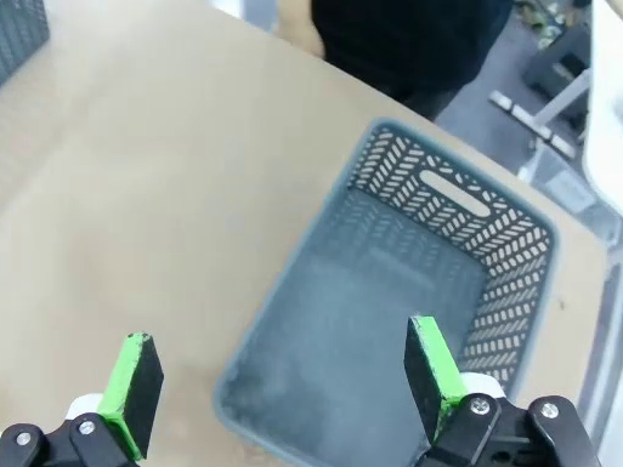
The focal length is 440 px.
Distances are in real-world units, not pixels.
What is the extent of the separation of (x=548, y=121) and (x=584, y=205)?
481mm

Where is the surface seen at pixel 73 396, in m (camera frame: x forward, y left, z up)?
(0.368, 0.231, -0.160)

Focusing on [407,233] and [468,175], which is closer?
[468,175]

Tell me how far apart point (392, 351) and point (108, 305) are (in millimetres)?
295

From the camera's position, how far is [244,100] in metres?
0.52

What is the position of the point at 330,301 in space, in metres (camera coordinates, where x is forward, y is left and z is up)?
(0.455, -0.020, -0.070)

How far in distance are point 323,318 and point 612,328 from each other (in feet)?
5.73

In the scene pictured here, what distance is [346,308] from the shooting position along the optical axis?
1.493 feet

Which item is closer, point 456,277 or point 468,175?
point 468,175

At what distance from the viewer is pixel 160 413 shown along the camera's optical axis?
1.256 feet

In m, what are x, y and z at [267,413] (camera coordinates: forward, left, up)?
(0.402, 0.042, -0.174)

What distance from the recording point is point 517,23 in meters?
2.22

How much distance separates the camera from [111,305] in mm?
407

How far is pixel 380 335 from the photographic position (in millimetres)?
453

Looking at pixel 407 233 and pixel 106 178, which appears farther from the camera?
pixel 407 233

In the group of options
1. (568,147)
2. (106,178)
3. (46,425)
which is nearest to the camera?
(46,425)

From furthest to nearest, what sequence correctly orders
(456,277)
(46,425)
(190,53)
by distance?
(190,53) → (456,277) → (46,425)

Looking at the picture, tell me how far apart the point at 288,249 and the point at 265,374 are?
0.13 metres

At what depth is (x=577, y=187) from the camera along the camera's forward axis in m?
1.67

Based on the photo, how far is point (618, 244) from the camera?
83.7cm

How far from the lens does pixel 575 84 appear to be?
1.54m

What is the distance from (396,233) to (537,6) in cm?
267.8

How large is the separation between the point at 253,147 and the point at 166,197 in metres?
0.12
